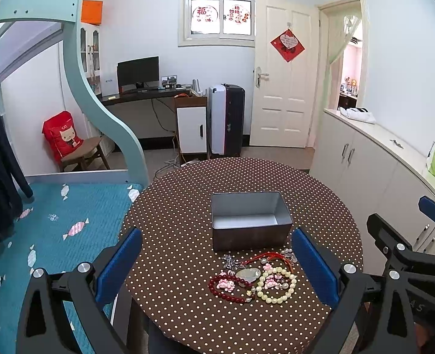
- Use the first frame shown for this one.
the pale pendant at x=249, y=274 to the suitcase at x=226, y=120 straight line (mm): 1709
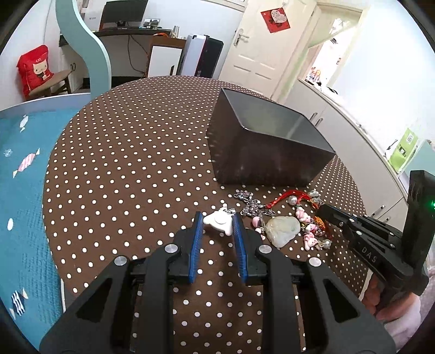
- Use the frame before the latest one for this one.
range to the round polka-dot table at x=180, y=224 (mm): 391
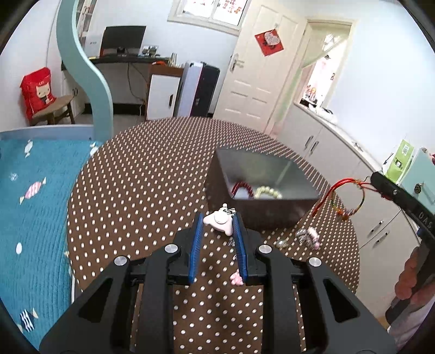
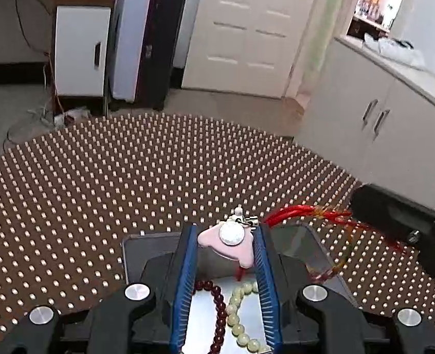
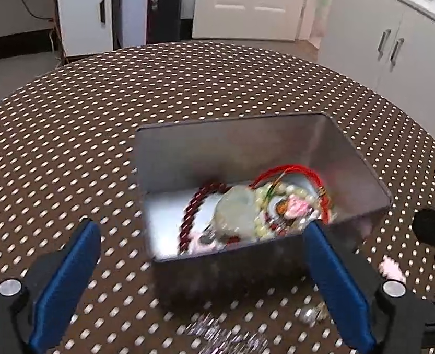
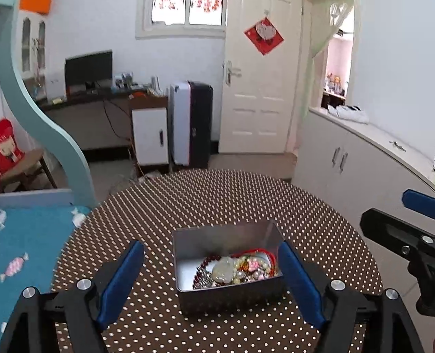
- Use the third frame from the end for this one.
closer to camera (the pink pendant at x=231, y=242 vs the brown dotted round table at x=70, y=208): pink pendant
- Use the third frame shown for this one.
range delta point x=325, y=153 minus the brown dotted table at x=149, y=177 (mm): 689
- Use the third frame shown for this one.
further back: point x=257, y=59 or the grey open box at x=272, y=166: point x=257, y=59
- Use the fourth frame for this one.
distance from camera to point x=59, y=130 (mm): 374
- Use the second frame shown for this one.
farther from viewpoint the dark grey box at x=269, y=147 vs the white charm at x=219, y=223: dark grey box
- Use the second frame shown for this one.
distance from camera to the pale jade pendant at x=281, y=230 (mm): 146
